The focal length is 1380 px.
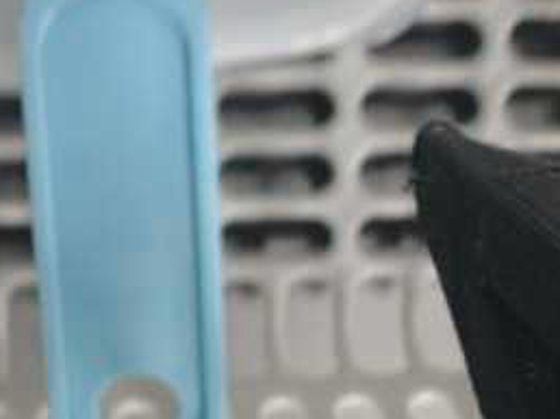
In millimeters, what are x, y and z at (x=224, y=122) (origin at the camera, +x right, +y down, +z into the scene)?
(-11, -17, 277)

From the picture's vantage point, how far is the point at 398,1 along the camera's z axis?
7.33 inches

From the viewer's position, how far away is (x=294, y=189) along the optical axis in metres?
0.284

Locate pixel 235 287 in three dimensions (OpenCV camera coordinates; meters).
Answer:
(-0.009, 0.016, 0.289)

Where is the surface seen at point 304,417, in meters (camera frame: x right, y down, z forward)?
(0.005, 0.041, 0.277)

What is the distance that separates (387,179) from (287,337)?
3.8 cm

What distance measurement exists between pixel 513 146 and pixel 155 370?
0.359ft

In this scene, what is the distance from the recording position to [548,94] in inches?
11.04

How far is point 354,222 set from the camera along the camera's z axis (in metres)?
0.283

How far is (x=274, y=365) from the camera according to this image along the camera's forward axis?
0.931 feet

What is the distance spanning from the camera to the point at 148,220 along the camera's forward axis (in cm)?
19.1

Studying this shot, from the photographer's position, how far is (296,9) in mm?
186

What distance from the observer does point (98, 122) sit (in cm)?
18.6

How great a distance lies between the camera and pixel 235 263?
0.286 meters

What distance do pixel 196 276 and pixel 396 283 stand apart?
0.333ft
